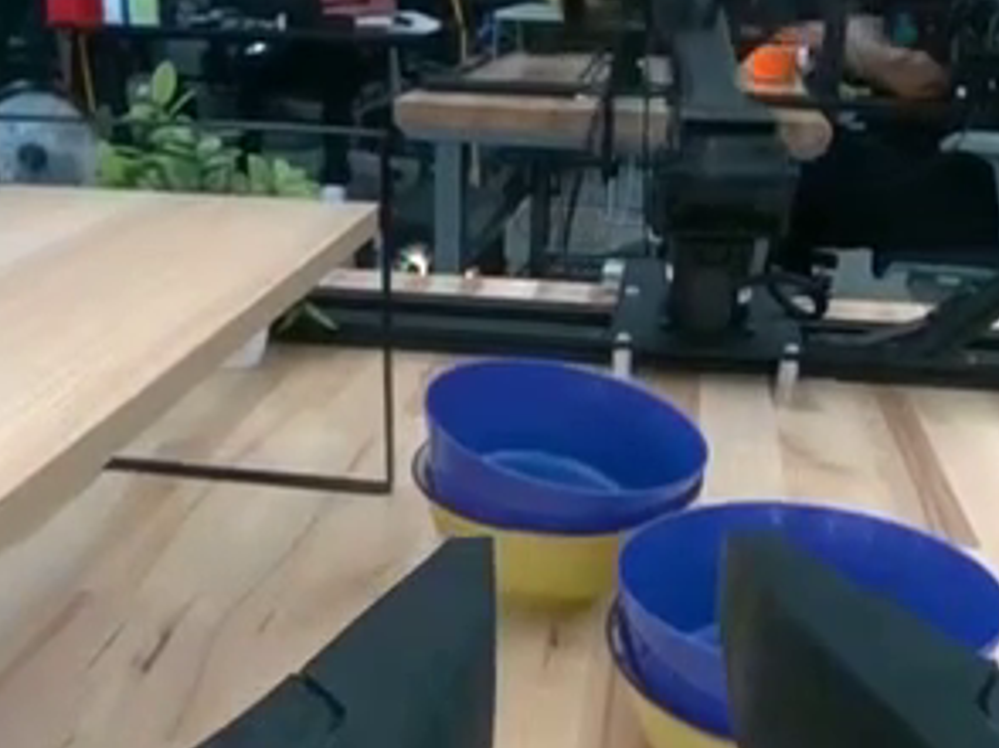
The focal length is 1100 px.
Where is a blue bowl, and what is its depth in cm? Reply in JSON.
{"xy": [565, 453], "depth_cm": 50.6}
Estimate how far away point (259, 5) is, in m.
3.56
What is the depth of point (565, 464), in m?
0.51
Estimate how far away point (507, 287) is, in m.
0.89
